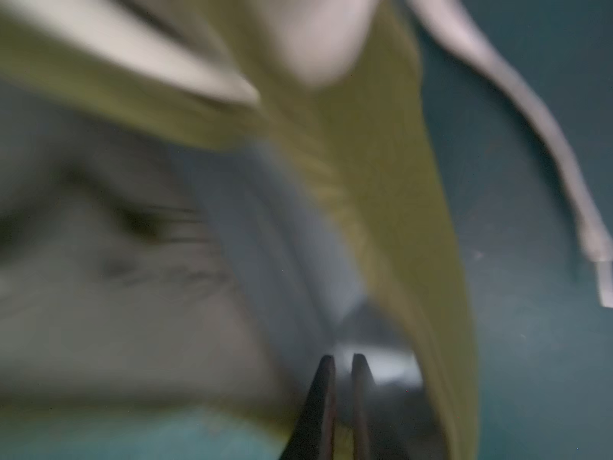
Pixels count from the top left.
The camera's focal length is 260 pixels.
How far into the scene is the spot at pixel (567, 429), counting from the camera? Round it. Don't use digits. Thirteen centimetres
Give me the range from the camera to the spot at pixel (485, 56). Round it. Don't use digits. Ten centimetres
How much more distant than the spot at pixel (548, 105) is the spot at pixel (521, 366)? Round it. Don't use digits. Three centimetres
the spot at pixel (551, 16) or the spot at pixel (546, 355) nearer to camera The spot at pixel (551, 16)
What depth would a depth sensor at the camera report for the spot at pixel (477, 26)? Round it. Don't use digits. Ten centimetres
What is the Euclidean distance between the spot at pixel (551, 16) and the spot at pixel (521, 366)? Round it. Don't use digits. Sixteen centimetres
